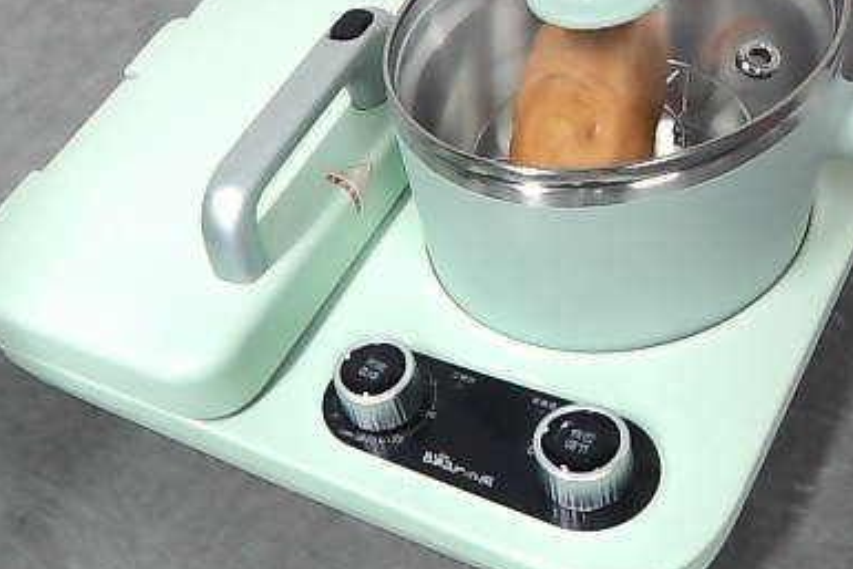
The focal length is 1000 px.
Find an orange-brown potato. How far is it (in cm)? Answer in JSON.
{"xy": [594, 83], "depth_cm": 35.2}
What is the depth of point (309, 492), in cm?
41.7
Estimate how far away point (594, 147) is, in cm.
34.7
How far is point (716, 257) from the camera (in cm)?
35.1
